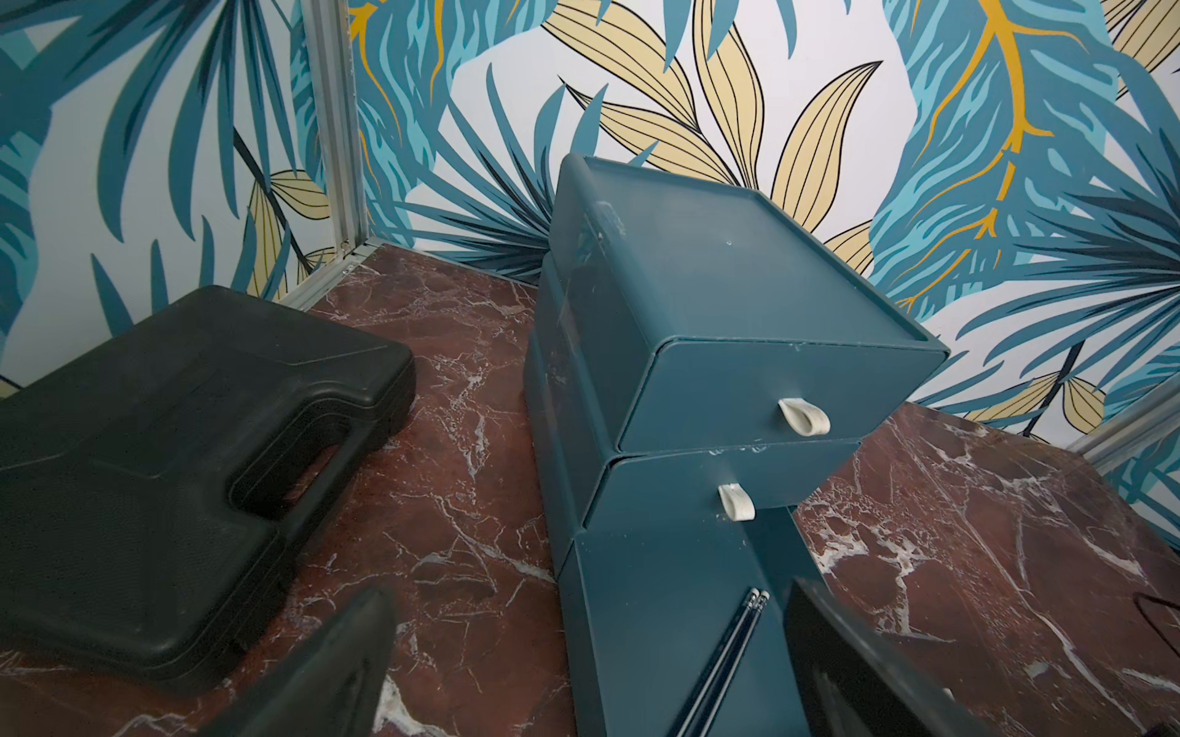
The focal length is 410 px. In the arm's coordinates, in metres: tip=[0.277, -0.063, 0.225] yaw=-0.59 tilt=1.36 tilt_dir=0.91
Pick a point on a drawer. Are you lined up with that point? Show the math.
Drawer: pixel (734, 287)
Spot straight below the gripper: below the picture
Gap right in the picture: about 0.076 m
Gap up in the picture: about 0.151 m
Picture right, in the arm's axes = (cos(yaw), sin(yaw)) = (cos(-0.59), sin(-0.59)) = (0.831, -0.556)
Picture up, in the arm's axes = (-sin(yaw), cos(yaw)) = (0.556, 0.831)
Move = gap right * picture right + gap up * picture up = 0.076 * (0.831, -0.556) + 0.151 * (0.556, 0.831) = (0.147, 0.083) m
Target = tip + move = (0.277, -0.063) + (0.147, 0.083) = (0.424, 0.020) m
Distance to move = sqrt(0.147^2 + 0.083^2) = 0.169 m
Lined up (within 0.02 m)? 0.169 >= 0.02, so no
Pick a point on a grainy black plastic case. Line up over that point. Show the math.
Grainy black plastic case: pixel (160, 446)
Spot straight below the gripper: below the picture
Gap right in the picture: about -0.217 m
Gap up in the picture: about 0.119 m
Picture right, in the arm's axes = (cos(yaw), sin(yaw)) = (cos(-0.59), sin(-0.59)) = (0.831, -0.556)
Picture up, in the arm's axes = (-sin(yaw), cos(yaw)) = (0.556, 0.831)
Move = gap right * picture right + gap up * picture up = -0.217 * (0.831, -0.556) + 0.119 * (0.556, 0.831) = (-0.114, 0.220) m
Target = tip + move = (0.277, -0.063) + (-0.114, 0.220) = (0.163, 0.157) m
Distance to move = sqrt((-0.114)^2 + 0.220^2) = 0.248 m
Lined up before the move (within 0.02 m)? 0.248 >= 0.02, so no
